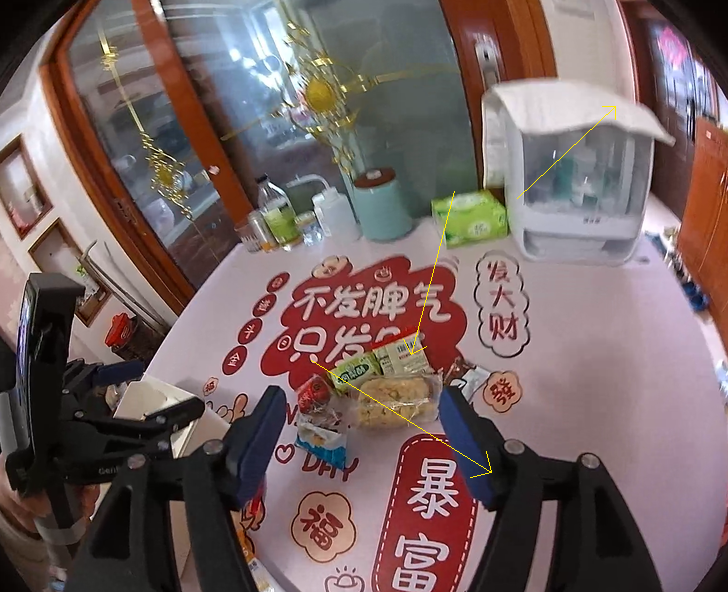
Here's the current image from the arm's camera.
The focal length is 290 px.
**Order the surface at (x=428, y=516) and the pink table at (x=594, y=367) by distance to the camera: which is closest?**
the surface at (x=428, y=516)

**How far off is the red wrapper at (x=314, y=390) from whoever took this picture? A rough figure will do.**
approx. 34 cm

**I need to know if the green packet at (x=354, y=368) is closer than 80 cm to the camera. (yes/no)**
yes

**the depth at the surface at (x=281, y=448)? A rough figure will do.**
approx. 33 cm

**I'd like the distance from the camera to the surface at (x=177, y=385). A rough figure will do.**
approx. 47 cm

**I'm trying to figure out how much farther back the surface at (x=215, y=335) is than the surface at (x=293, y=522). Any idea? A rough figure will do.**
approx. 29 cm

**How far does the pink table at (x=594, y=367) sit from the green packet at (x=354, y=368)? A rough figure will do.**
approx. 33 cm

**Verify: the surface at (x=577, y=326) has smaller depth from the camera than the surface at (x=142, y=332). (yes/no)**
yes

